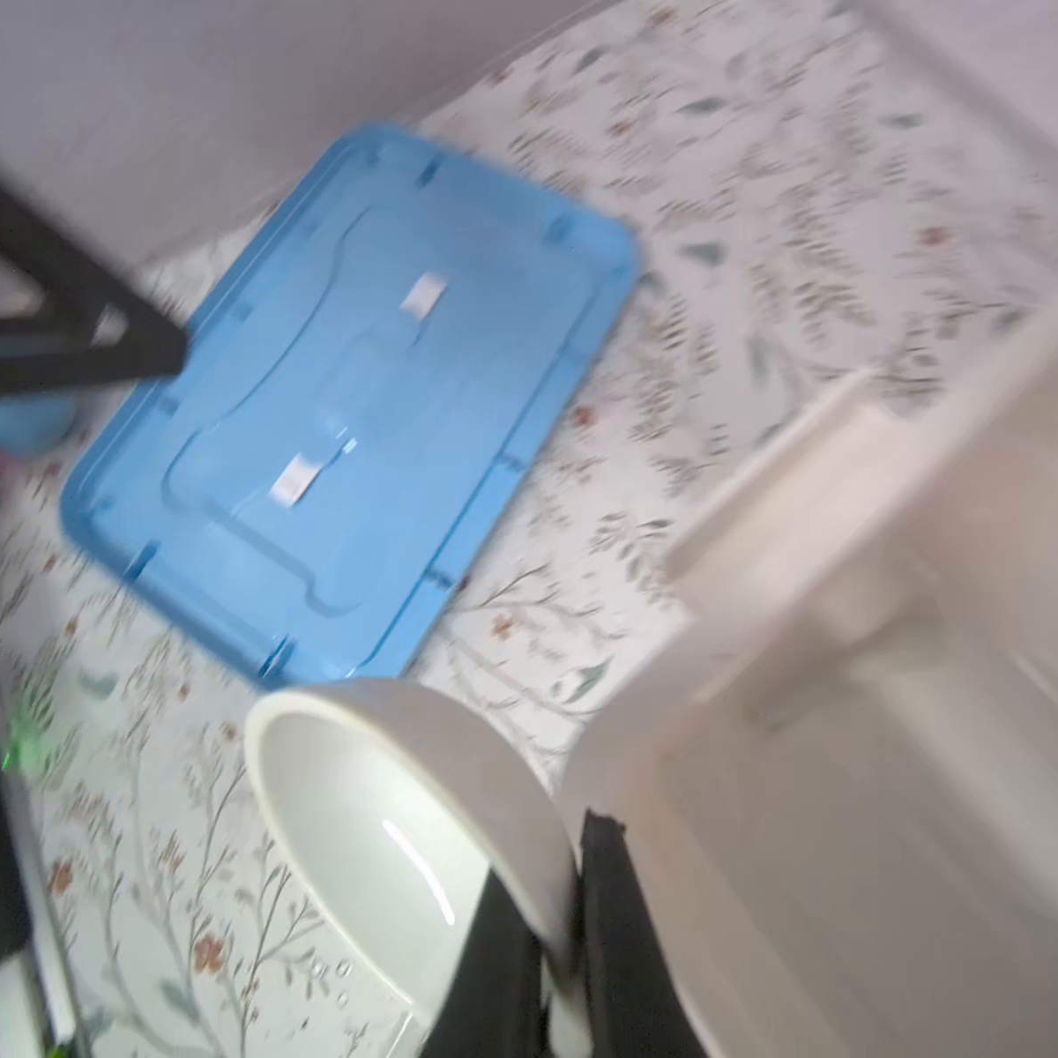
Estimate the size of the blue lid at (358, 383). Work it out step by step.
Physical span ≈ 33.7 cm
Edges: (195, 638), (495, 169)
Apparent span = √((495 − 195)² + (638 − 169)²) = 557 px
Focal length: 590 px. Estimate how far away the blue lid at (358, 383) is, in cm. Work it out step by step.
Distance from the camera = focal length × physical span ÷ apparent span = 590 × 33.7 ÷ 557 = 35.7 cm
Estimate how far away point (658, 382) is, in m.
0.363
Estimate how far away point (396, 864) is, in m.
0.119
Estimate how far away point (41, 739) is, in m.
0.329
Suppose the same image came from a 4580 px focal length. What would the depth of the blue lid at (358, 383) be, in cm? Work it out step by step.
Distance from the camera = focal length × physical span ÷ apparent span = 4580 × 33.7 ÷ 557 = 277.1 cm
